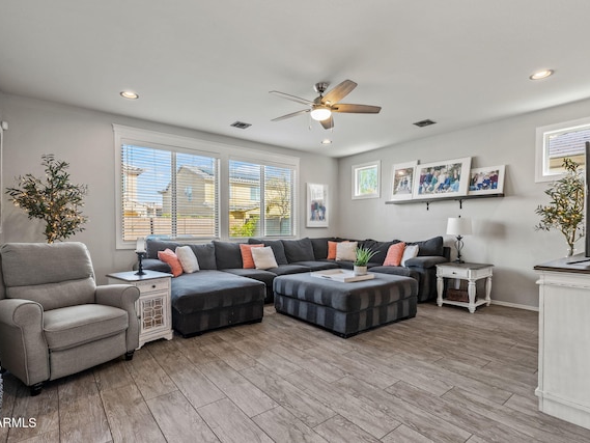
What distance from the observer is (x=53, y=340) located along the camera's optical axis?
2184mm

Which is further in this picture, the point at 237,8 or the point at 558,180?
the point at 558,180

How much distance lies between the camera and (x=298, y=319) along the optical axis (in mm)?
3889

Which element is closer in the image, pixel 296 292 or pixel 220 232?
pixel 296 292

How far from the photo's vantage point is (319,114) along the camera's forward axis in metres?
3.38

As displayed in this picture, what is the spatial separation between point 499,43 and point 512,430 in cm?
283

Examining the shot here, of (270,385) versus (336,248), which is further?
(336,248)

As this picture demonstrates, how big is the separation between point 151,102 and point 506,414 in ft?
14.8

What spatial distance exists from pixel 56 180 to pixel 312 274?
3.20 metres

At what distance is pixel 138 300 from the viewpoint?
295cm

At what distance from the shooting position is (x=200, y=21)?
2.38 m

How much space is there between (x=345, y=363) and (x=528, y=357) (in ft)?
5.23

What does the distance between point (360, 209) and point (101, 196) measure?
15.3 ft

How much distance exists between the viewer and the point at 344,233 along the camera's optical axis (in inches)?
280

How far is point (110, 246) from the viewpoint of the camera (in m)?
4.29

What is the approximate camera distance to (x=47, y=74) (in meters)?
3.19

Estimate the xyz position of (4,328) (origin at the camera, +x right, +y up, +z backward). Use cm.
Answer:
(-204, -75, -223)

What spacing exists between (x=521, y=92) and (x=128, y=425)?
15.7ft

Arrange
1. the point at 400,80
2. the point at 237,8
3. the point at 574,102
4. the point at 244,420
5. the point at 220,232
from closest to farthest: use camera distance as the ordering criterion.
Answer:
1. the point at 244,420
2. the point at 237,8
3. the point at 400,80
4. the point at 574,102
5. the point at 220,232

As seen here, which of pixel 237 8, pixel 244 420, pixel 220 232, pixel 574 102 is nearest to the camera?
pixel 244 420

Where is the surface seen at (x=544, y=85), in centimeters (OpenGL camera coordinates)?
(272, 148, -349)

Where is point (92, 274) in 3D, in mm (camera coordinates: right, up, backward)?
(-1900, -497, -2991)

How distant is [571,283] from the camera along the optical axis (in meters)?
1.87
